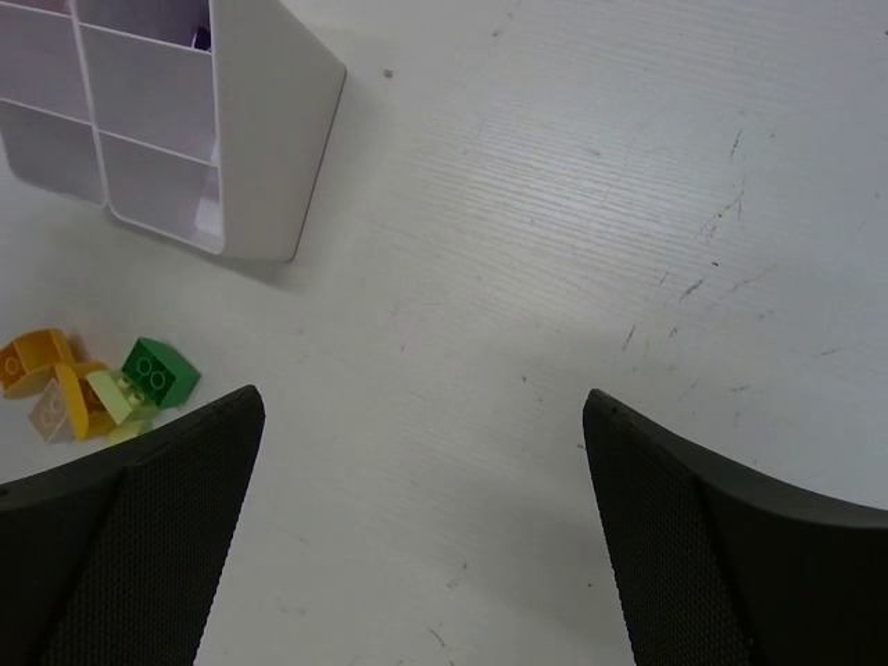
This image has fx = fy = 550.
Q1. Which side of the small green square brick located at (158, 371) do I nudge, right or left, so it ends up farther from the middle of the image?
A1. right

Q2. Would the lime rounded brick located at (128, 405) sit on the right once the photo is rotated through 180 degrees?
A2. yes

